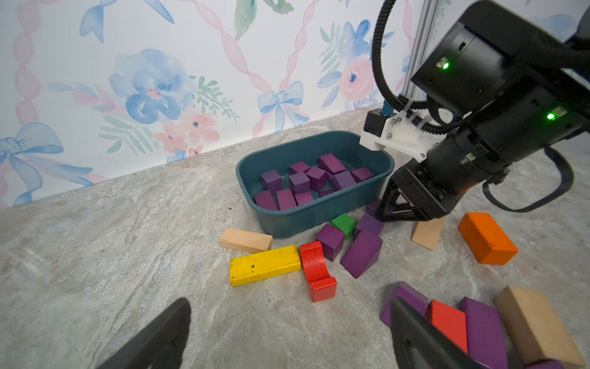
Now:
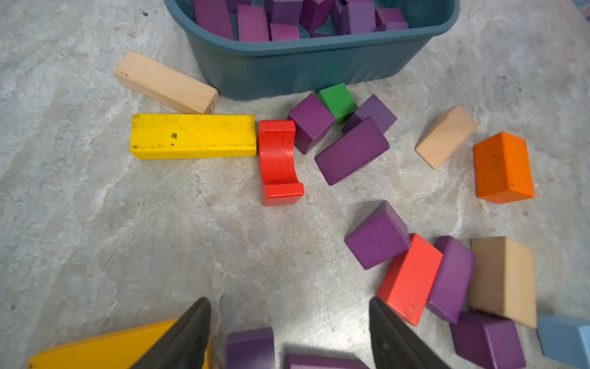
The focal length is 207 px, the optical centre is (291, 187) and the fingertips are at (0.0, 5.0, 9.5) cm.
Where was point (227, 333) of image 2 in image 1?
out of view
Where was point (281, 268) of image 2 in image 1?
[336, 349]
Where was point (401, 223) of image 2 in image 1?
[421, 296]
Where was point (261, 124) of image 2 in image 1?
[301, 247]
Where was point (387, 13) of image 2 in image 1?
[359, 171]
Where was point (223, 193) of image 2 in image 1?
[284, 298]
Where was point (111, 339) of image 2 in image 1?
out of view
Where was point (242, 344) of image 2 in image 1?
out of view
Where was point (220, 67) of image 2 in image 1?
[273, 223]
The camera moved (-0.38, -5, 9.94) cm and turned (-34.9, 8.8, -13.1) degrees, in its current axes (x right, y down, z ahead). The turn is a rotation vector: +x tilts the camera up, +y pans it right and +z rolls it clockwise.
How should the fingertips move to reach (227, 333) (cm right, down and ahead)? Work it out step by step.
Match in image 1: out of view, so can't triangulate
Depth by eye ≈ 14.3 cm
Right of the camera ≈ -4.4 cm
Down from the camera ≈ 9.4 cm
From the fingertips = (right, down, depth) − fingertips = (-4.4, 9.4, 14.3) − (0.0, 5.0, 9.5) = (-4.4, 4.4, 4.8) cm
Would the fingertips close on that exact spot? no
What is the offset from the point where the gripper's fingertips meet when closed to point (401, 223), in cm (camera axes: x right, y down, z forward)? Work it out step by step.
Match in image 1: (421, 296)
Lens distortion: small, but non-square pixels can throw off triangulation
Depth by eye ≈ 17.4 cm
Right of the camera = (x − centre x) × depth / focal length = (401 − 291) × 17.4 / 207 = 9.2 cm
Down from the camera = (y − centre y) × depth / focal length = (223 − 187) × 17.4 / 207 = 3.0 cm
From the fingertips = (right, down, depth) − fingertips = (9.2, 3.0, 17.4) − (0.0, 5.0, 9.5) = (9.2, -2.0, 7.9) cm
Would the fingertips close on that exact spot? no
